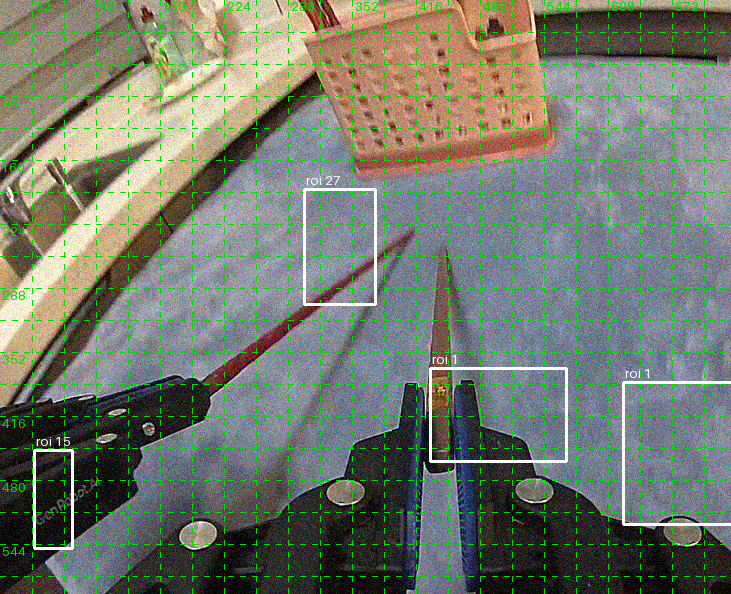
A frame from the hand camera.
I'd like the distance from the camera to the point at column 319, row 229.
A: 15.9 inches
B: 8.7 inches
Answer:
A
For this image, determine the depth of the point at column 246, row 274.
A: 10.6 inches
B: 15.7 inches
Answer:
B
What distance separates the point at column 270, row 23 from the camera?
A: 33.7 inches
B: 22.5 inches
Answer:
A
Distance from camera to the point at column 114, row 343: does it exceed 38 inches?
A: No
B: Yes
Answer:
A
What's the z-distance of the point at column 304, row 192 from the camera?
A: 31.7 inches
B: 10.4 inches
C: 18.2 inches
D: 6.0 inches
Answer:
C
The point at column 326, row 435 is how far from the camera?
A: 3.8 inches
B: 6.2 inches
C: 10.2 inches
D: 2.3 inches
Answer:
C
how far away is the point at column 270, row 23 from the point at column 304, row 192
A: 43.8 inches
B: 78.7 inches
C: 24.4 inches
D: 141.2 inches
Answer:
C
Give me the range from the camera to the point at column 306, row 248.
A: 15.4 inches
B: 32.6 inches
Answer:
A
